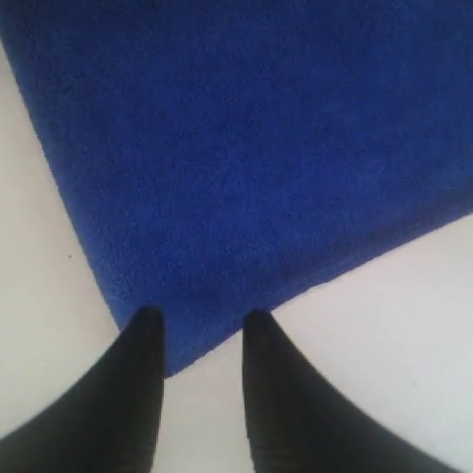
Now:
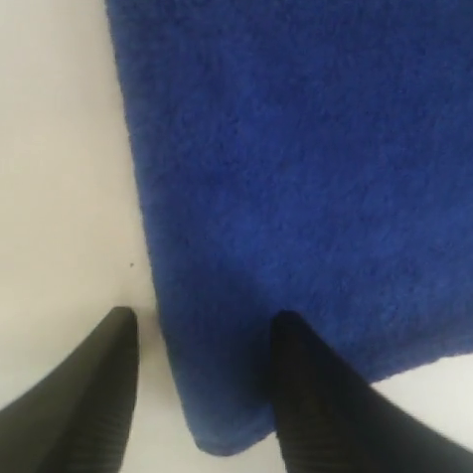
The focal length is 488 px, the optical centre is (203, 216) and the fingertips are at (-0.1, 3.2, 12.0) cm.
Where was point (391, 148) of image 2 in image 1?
[235, 149]
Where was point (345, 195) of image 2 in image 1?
[210, 185]
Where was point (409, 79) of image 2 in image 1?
[237, 102]
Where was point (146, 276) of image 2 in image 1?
[82, 261]
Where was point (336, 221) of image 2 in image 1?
[208, 203]
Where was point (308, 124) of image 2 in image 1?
[173, 141]
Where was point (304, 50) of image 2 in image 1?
[158, 95]
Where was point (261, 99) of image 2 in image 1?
[136, 130]
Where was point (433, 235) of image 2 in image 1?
[279, 203]
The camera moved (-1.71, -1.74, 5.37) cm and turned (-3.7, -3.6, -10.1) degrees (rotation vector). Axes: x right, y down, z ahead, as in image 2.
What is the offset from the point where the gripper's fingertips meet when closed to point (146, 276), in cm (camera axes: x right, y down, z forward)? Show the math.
In image 1: (82, 261)
Lens distortion: small
Corrected for the turn = (82, 261) rotated by (3.7, 3.6, 10.1) degrees = (111, 210)
Disparity in y = 210 - 276 = -66 px
Pixels from centre = 210 - 216 = -6 px
Depth = (focal length × move down - pixels from centre × move ahead) / disparity = (488 × (-1.74) - (-6) × 5.37) / (-66) = (-849.12 - (-32.22)) / (-66) = -816.9 / (-66) = 12.4 cm
Right of the camera = (x - centre x) × depth / focal length = (146 - 203) × 12.4 / 488 = -1.4 cm
Down from the camera = (y - centre y) × depth / focal length = (276 - 216) × 12.4 / 488 = 1.5 cm
Offset = (right, down, depth) - fingertips = (-1.4, 1.5, 12.4) - (-0.1, 3.2, 12.0) = (-1.3, -1.7, 0.4) cm
Between the fingers? maybe
